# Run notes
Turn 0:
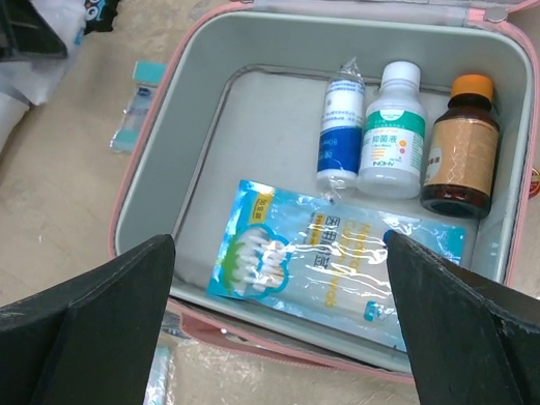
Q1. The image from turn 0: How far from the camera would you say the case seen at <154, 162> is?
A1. roughly 31 cm

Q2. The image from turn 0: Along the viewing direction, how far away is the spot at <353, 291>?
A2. roughly 29 cm

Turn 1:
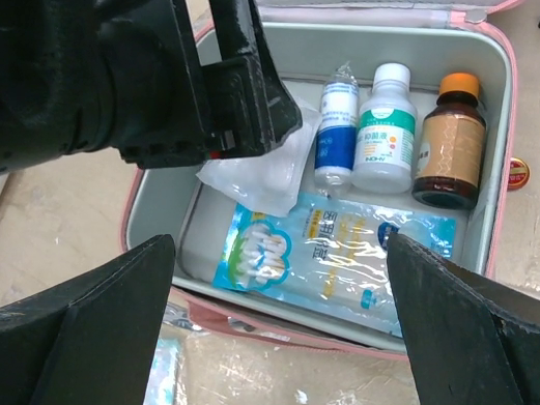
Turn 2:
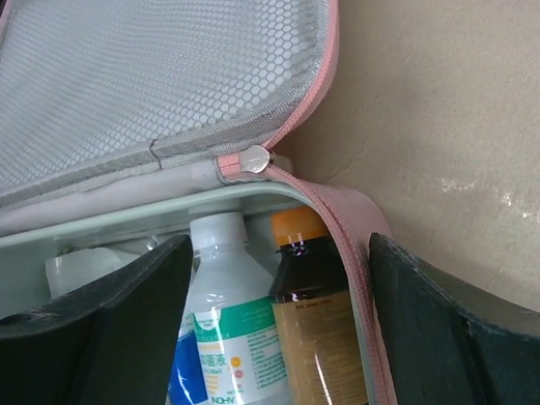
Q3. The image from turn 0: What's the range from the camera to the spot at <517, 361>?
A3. roughly 7 cm

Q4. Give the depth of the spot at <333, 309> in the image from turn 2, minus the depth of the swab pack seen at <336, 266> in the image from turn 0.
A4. -12 cm

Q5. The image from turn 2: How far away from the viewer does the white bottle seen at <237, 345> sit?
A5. roughly 19 cm

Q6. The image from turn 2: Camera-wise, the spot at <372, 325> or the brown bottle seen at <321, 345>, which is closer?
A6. the spot at <372, 325>

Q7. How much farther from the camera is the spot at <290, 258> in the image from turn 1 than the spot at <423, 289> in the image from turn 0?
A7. 21 cm

